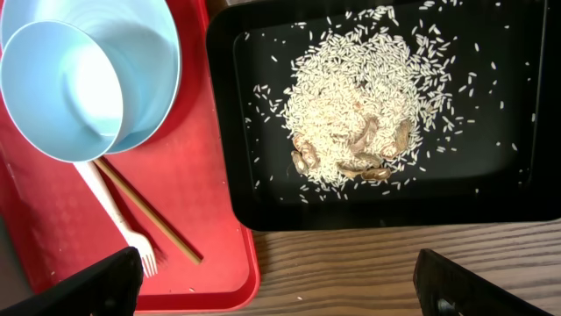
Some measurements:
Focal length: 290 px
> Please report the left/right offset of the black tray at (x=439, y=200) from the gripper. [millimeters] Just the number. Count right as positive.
146
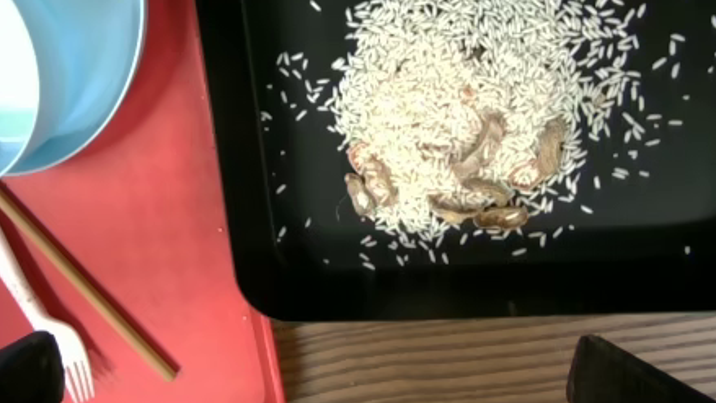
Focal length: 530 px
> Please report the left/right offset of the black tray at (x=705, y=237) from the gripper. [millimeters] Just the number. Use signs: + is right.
187
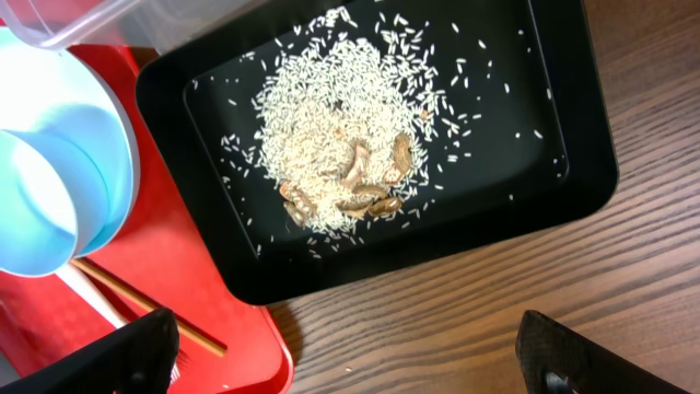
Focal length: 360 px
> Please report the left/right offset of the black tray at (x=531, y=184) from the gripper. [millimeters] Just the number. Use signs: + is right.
129
